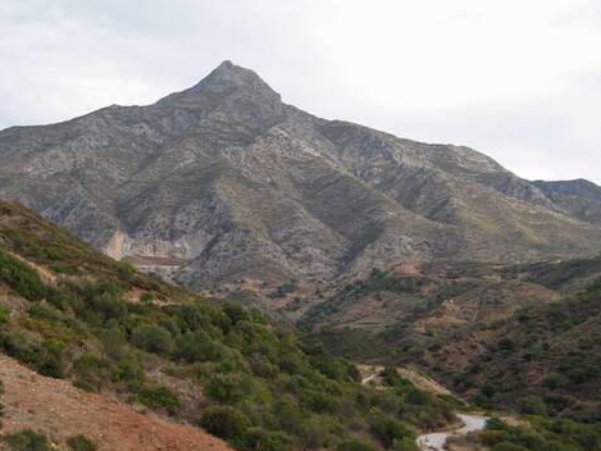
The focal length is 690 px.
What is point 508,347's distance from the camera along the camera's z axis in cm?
7841

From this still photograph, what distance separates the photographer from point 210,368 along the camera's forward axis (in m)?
28.5

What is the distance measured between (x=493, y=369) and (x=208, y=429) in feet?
200

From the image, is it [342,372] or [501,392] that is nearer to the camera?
[342,372]

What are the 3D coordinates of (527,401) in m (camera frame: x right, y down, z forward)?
(20.15, 15.76, 62.46)

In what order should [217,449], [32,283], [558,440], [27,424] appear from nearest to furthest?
[27,424]
[217,449]
[32,283]
[558,440]

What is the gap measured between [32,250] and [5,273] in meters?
10.3

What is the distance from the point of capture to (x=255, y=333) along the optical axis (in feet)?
135

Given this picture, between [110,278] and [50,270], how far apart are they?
394cm

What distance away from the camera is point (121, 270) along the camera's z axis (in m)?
45.1

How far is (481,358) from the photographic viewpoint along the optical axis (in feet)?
266

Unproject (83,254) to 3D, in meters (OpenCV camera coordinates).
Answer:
(-14.75, 1.97, 45.86)

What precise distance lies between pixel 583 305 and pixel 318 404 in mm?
55850

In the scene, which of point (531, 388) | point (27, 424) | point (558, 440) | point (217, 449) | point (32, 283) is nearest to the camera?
point (27, 424)

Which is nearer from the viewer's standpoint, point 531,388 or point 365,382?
point 365,382

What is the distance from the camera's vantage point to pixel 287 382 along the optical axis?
33.4m

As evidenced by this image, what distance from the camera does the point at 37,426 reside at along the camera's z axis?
15714 mm

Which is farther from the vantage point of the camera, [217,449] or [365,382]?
[365,382]

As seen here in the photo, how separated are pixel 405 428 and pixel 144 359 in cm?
1347

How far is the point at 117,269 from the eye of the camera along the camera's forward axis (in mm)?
44761

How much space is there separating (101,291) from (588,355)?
48.2 meters

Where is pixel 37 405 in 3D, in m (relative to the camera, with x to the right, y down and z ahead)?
(-6.71, 4.60, 17.00)

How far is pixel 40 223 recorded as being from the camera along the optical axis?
50285 mm
